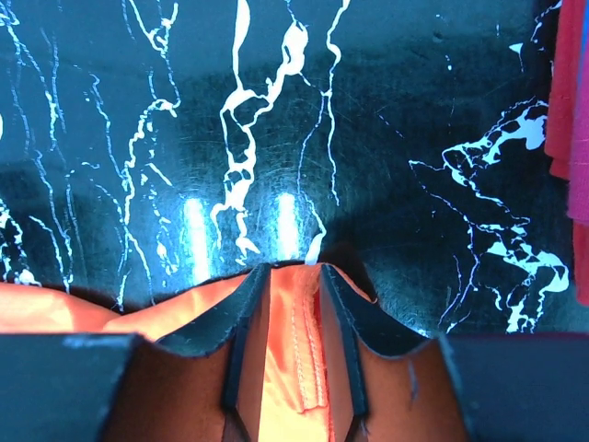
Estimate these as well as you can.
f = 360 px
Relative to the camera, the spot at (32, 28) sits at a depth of 20.5 cm.
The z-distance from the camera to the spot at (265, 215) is 17.9 cm.
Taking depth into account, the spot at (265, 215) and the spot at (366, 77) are 7.8 cm apart.
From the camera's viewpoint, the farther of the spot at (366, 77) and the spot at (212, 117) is the spot at (212, 117).
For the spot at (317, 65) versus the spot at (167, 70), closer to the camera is the spot at (317, 65).
